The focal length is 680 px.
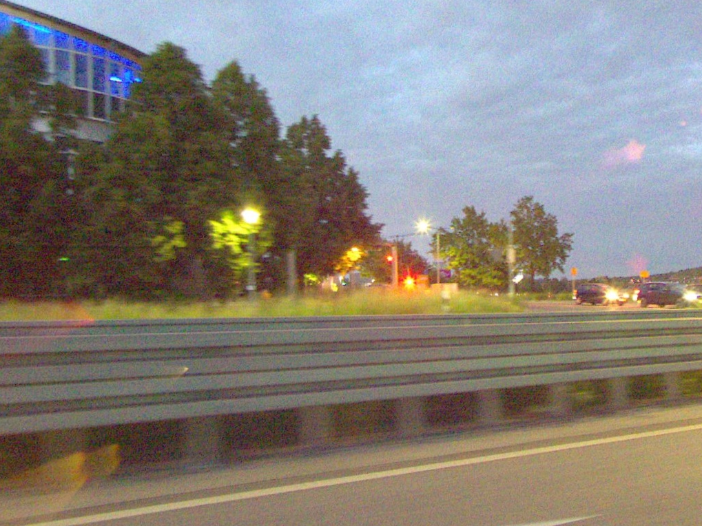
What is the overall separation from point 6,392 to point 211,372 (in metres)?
1.54

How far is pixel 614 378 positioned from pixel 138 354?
5.17 meters

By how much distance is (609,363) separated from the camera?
24.6ft

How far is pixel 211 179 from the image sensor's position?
28.4 metres

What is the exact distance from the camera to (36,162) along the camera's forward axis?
95.8 feet

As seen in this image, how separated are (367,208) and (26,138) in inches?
1036

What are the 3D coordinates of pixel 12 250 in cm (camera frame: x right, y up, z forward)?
(-1343, 47, 2843)

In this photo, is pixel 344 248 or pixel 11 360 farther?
pixel 344 248

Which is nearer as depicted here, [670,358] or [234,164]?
[670,358]

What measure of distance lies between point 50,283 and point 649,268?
172 feet

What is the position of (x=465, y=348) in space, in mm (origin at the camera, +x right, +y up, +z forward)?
(1109, -789, 6465)

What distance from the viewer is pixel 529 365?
22.5 feet

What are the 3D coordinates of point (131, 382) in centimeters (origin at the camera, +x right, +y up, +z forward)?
(-158, -84, 508)

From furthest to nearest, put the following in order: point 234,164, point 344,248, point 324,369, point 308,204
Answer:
point 344,248 > point 234,164 > point 308,204 > point 324,369

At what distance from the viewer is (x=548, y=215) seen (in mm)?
76367

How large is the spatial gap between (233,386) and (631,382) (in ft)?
18.5

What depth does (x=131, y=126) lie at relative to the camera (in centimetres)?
2788

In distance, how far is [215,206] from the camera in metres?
28.1

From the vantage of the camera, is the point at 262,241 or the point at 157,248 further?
the point at 262,241

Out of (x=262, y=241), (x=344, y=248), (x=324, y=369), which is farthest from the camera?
(x=344, y=248)

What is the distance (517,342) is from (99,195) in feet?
78.6

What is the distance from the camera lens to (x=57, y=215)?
30.9 meters

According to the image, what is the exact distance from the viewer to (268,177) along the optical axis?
3320 centimetres
